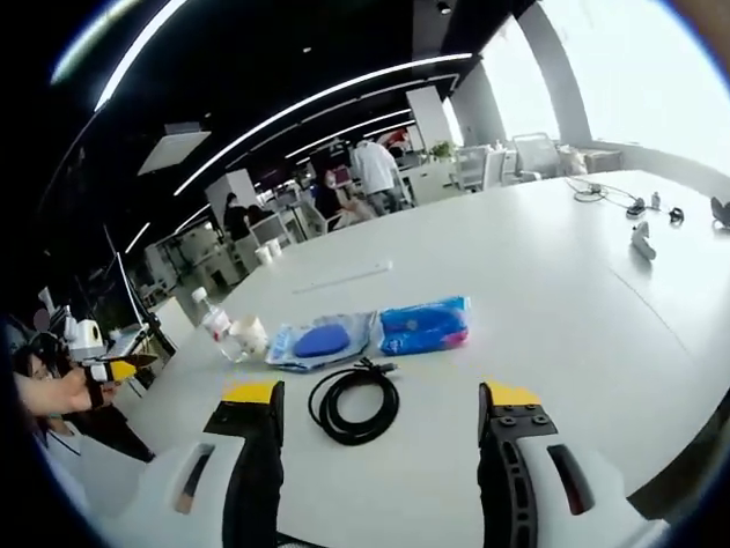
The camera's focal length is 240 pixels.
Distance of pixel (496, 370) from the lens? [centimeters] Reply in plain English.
It's about 24.4 centimetres away.

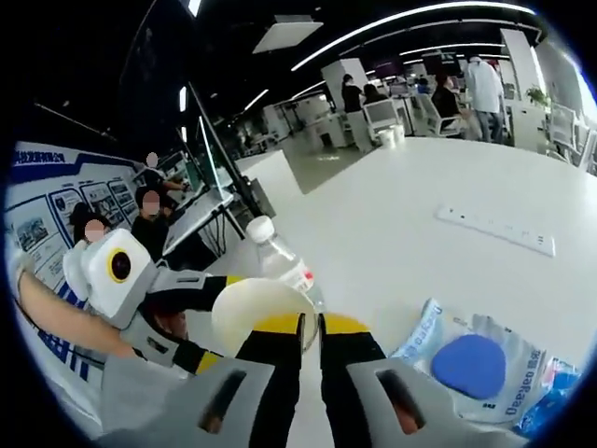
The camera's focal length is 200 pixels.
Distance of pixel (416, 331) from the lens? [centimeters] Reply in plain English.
It's about 18.4 centimetres away.

